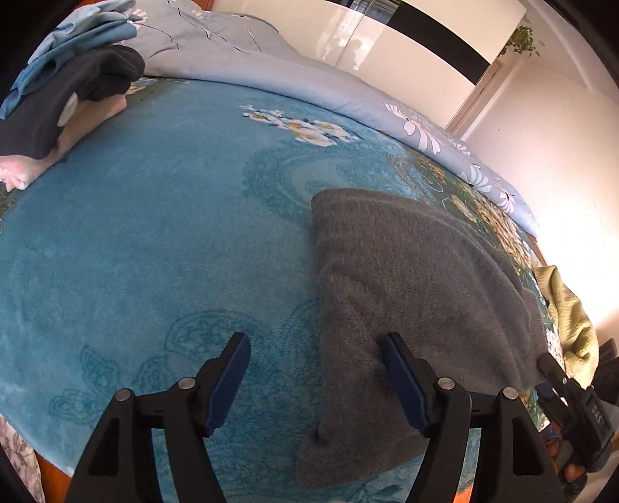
What's the as-the-crow-flies distance from point [228, 365] to point [406, 309], in inches? Just the number. Answer: 4.3
Which is closer to the camera if you compare point [146, 167] and point [406, 309]? Answer: point [406, 309]
Which object lies further away from the lens, point [361, 169] or point [139, 300]? Answer: point [361, 169]
How much greater is the camera distance to point [489, 368] than to point [228, 365], in inches? Just the number. Answer: 1.7
How far is point [489, 368] located from point [368, 312], in inches? Just the number. Answer: 4.4
Give me the depth of point [368, 312]. I need it in inches. Just the number. Answer: 5.2
